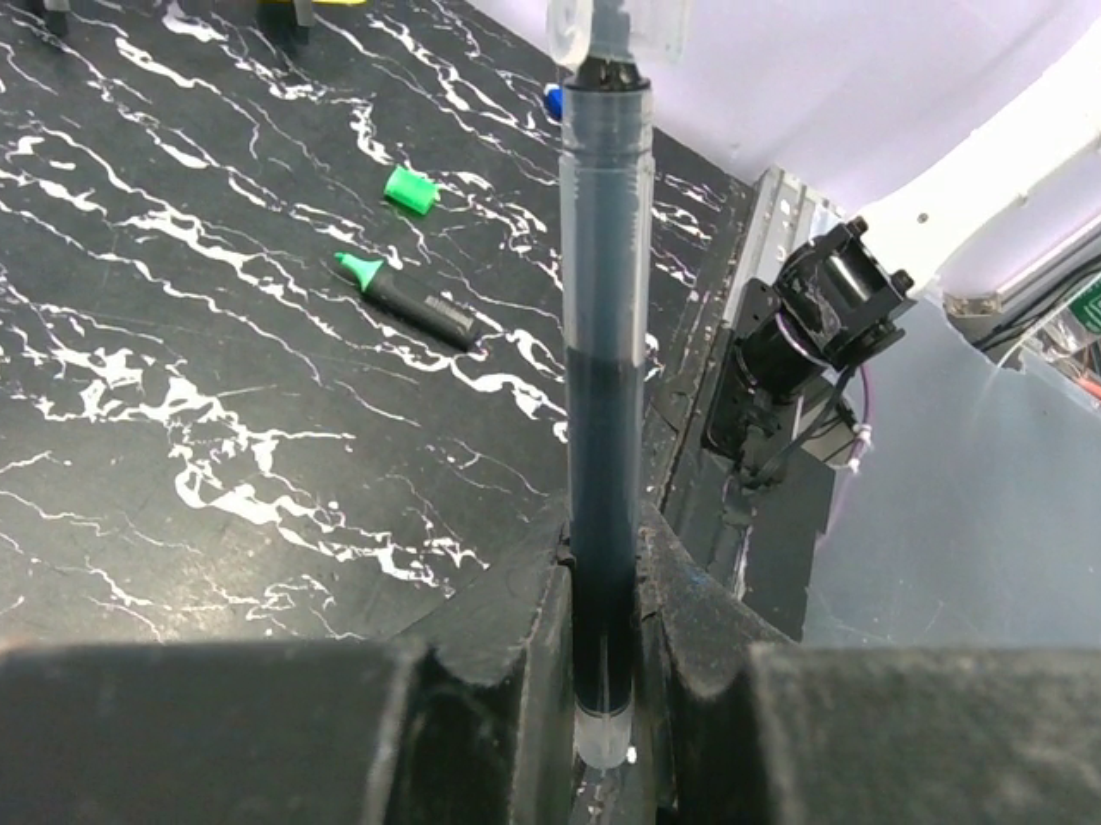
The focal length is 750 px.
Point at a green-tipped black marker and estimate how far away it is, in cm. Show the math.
Position in the image: (401, 296)
Edge pixels: (335, 258), (477, 339)
Size in pixels = sqrt((477 - 335)^2 + (339 - 258)^2) = 163 px
Real size: about 10.0 cm
Depth = focal length * real size / size in pixels = 750 * 10.0 / 163 = 46.0 cm
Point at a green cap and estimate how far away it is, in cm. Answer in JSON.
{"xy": [412, 189], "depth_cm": 51.7}
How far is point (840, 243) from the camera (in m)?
0.491
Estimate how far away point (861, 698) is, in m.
0.033
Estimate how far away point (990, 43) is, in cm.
64.8
